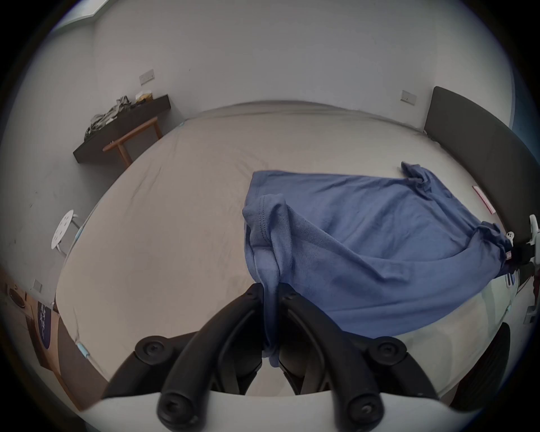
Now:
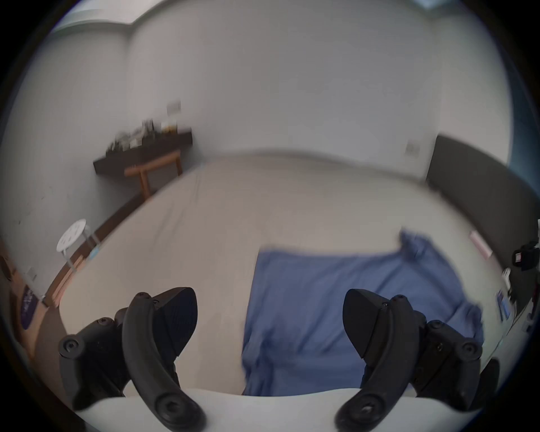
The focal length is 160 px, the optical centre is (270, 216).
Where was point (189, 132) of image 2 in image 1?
[165, 97]
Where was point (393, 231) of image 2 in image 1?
[395, 166]
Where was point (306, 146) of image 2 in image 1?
[292, 93]
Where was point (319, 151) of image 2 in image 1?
[307, 97]
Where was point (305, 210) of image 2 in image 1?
[293, 146]
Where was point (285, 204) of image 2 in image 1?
[270, 142]
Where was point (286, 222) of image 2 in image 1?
[272, 158]
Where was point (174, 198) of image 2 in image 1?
[152, 158]
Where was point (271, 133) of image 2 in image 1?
[253, 83]
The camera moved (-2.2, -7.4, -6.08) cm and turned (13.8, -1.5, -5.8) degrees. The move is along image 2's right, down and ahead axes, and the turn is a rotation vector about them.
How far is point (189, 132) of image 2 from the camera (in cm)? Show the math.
Match in image 1: (165, 97)
Lens distortion: too large to triangulate
Depth ~ 119.8 cm
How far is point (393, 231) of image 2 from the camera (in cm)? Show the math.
Match in image 1: (395, 166)
Lens distortion: too large to triangulate
Depth ~ 47.2 cm
